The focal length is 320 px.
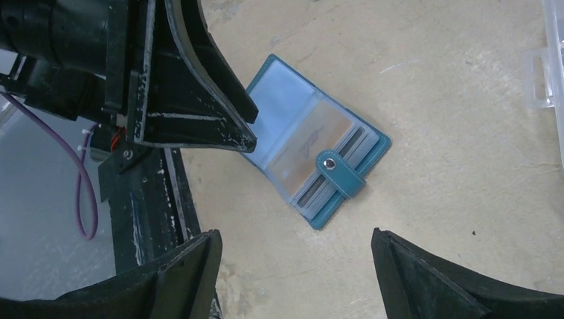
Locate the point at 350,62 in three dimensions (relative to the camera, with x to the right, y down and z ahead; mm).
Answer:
(69, -98, 323)

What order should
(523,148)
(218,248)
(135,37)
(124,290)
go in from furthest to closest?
(523,148)
(135,37)
(218,248)
(124,290)

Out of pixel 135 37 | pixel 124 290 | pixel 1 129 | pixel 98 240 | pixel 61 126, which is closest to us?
pixel 124 290

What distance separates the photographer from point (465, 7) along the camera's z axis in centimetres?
27.2

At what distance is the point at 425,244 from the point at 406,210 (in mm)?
29

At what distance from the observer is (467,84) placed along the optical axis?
0.25 metres

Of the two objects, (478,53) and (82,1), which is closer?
(82,1)

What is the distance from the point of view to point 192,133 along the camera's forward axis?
9.14 inches

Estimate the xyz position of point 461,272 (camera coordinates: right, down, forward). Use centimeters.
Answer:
(4.8, 3.0, 8.3)

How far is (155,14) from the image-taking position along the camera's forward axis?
0.18 metres

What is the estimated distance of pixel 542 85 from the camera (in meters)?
0.22

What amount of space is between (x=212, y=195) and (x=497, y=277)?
0.939 ft

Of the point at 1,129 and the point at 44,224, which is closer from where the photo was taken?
the point at 44,224

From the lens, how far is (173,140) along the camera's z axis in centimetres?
22.7

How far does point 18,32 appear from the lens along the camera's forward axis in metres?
0.20

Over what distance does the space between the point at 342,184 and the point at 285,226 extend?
8.2 centimetres

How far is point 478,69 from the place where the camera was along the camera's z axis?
25.2 cm

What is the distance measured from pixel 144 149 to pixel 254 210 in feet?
0.70

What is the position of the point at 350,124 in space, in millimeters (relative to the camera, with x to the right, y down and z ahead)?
(60, -30, 276)

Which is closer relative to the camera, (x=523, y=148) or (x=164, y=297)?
(x=164, y=297)

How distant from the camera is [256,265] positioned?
319 mm

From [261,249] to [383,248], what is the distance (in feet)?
0.70

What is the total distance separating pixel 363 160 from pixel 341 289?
4.39 inches
